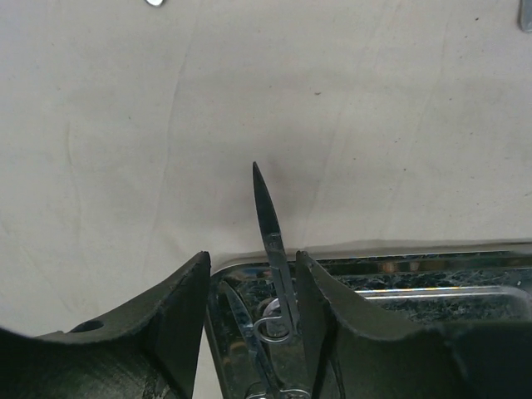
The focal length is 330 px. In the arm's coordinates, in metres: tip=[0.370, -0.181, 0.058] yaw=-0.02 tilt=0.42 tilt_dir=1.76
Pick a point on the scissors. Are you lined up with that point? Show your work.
Scissors: pixel (270, 230)
Where the gripper would land: (262, 219)
Offset right in the image ≈ 0.005 m
Offset up in the image ≈ -0.007 m
Image right, in the arm's axes = (cos(yaw), sin(yaw)) = (cos(-0.02), sin(-0.02)) = (1.000, -0.020)
Image up, in the arm's axes = (-sin(yaw), cos(yaw)) = (0.020, 1.000)
Move = offset right * image right + offset up * image up = 0.005 * (1.000, -0.020) + (-0.007) * (0.020, 1.000) = (0.005, -0.007) m
New position = tip + move = (0.370, -0.181) + (0.005, -0.007) = (0.375, -0.188) m
Length of the move = sqrt(0.005^2 + (-0.007)^2) = 0.009 m
Lined up (within 0.02 m)? 0.009 < 0.02, so yes
